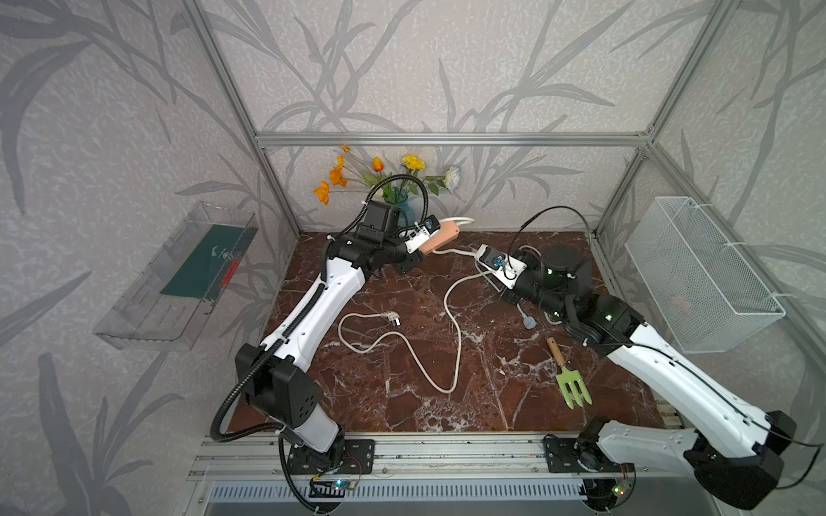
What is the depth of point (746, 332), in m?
0.642
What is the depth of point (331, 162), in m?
1.042
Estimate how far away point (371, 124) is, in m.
0.945
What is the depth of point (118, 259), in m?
0.574
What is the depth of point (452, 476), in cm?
73.1
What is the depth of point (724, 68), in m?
0.738
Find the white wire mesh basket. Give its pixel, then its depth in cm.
(713, 306), 62.6 cm
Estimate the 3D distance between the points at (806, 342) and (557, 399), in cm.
48.9
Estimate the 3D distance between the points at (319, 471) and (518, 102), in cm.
106.6
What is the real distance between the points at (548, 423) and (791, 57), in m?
0.916
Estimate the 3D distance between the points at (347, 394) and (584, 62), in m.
1.076
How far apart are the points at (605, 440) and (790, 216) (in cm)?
56.1
